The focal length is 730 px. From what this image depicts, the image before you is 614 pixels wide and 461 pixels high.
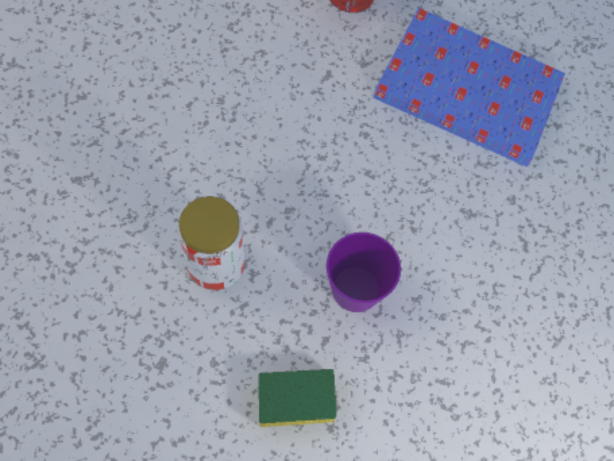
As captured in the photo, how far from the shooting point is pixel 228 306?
0.924 m

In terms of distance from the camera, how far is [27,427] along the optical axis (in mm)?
857

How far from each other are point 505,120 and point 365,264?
30.5 centimetres

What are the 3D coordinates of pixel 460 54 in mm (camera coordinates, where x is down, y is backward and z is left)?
(-262, -1071, -229)

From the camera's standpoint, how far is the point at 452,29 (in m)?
1.089

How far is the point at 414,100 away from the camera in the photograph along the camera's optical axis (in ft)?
3.390

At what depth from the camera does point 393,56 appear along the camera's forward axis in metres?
1.062

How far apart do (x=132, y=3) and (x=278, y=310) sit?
0.512 metres

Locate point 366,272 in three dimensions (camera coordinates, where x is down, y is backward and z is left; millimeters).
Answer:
(54, -947, -77)

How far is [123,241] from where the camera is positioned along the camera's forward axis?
3.120ft

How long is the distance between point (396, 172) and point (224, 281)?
28.6cm

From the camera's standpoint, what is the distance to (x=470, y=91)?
1046mm

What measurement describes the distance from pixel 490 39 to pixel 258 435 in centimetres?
66.3

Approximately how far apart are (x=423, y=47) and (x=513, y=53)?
14.0 centimetres

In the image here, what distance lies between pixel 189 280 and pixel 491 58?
0.547 m

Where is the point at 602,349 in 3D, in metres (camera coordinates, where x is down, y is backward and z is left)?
(0.156, -0.925, -0.388)

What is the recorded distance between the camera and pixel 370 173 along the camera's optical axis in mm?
1010

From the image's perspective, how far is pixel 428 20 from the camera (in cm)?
109.2
